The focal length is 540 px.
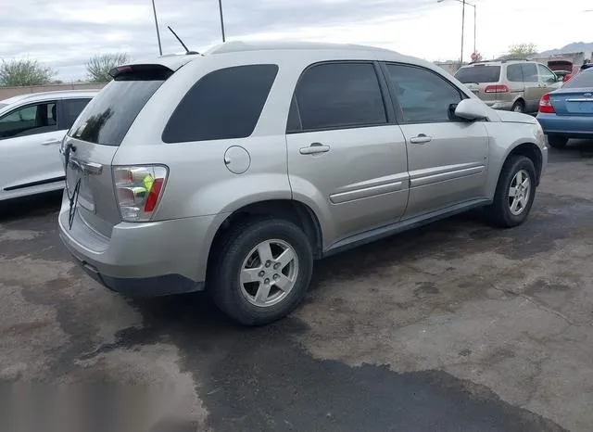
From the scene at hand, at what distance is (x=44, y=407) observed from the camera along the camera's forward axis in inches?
115

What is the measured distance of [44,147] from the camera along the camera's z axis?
6.81 metres

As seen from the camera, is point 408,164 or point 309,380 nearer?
point 309,380

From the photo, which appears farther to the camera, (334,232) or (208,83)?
(334,232)

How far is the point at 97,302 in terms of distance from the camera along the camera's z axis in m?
4.15

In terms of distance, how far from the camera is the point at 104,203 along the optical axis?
3188 millimetres

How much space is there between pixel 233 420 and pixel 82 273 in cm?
264

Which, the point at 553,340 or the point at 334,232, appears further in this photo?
the point at 334,232

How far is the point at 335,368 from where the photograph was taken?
10.1ft

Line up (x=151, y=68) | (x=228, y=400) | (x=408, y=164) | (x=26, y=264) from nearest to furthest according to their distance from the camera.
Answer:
(x=228, y=400), (x=151, y=68), (x=408, y=164), (x=26, y=264)

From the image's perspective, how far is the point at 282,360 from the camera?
3203 mm

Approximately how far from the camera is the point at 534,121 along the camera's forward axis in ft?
17.9

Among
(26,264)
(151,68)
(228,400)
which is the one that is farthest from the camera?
(26,264)

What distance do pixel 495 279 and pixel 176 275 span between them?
2.48 meters

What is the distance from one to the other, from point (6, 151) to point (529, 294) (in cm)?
600

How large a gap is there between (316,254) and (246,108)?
46.1 inches

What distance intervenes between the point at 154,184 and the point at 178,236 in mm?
331

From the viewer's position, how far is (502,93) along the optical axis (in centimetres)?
1291

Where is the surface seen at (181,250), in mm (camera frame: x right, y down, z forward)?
(-674, 203, 3145)

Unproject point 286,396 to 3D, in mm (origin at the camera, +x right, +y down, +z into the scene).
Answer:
(-52, 955, 2852)

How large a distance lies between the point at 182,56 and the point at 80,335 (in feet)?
6.53

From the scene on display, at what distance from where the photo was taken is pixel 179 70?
330cm

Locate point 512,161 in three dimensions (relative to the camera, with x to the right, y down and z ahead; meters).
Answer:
(2.09, -0.52, 5.20)
